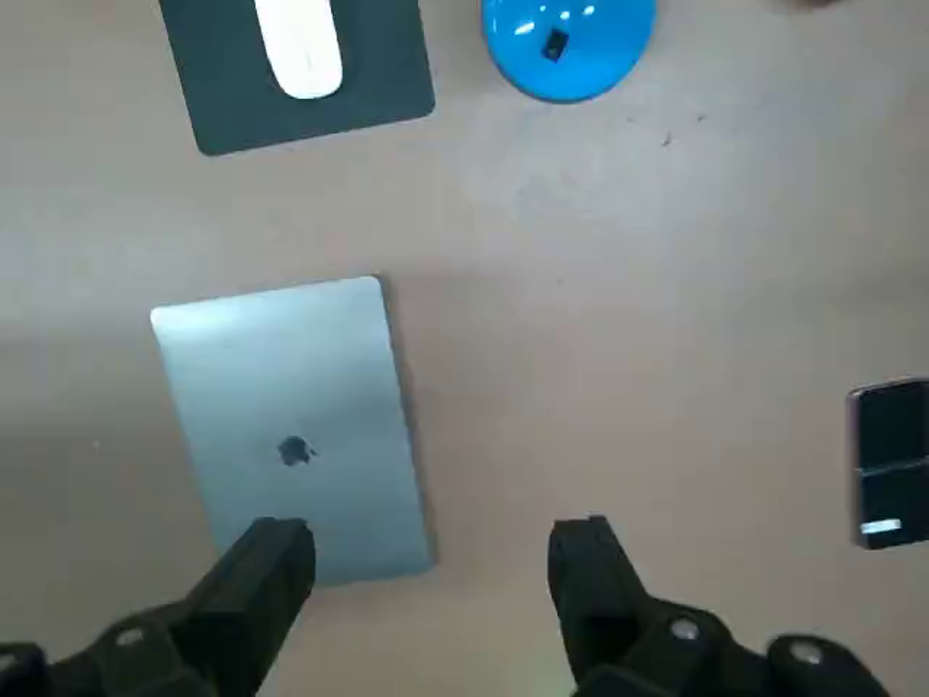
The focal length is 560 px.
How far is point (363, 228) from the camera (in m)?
0.497
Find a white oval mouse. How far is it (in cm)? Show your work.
Location: (302, 51)
Endpoints: (265, 54), (337, 38)
Span in pixels = √((337 − 265)² + (54 − 38)²) = 74 px
Physical span ≈ 5.9 cm
Distance from the camera = focal length × physical span / span in pixels = 560 × 5.9 / 74 = 44.6 cm
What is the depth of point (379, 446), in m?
0.535
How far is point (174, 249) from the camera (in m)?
0.501
